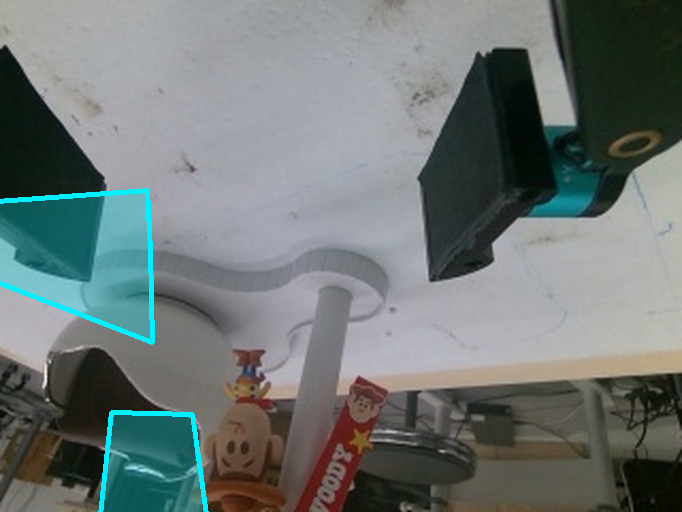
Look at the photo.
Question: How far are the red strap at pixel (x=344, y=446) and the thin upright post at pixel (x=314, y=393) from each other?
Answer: distance from the red strap at pixel (x=344, y=446) to the thin upright post at pixel (x=314, y=393) is roughly 1.5 inches

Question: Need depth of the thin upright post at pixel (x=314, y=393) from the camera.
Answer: The range from the camera to the thin upright post at pixel (x=314, y=393) is 9.4 inches.

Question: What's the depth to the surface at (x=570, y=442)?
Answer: The surface at (x=570, y=442) is at a depth of 81.0 inches.

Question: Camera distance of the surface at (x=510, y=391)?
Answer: In this image, the depth of the surface at (x=510, y=391) is roughly 75.3 inches.

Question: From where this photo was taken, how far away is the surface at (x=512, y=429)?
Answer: From the lens, the surface at (x=512, y=429) is about 82.7 inches away.

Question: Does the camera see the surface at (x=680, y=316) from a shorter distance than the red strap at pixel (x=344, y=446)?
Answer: no

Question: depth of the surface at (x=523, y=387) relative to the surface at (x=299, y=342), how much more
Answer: Depth-wise, the surface at (x=523, y=387) exceeds the surface at (x=299, y=342) by 59.3 inches.

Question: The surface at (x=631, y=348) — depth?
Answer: Judging by eye, the surface at (x=631, y=348) is 11.8 inches from the camera.

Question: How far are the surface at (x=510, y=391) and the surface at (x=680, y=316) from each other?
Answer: The estimated distance from the surface at (x=680, y=316) to the surface at (x=510, y=391) is 70.6 inches.

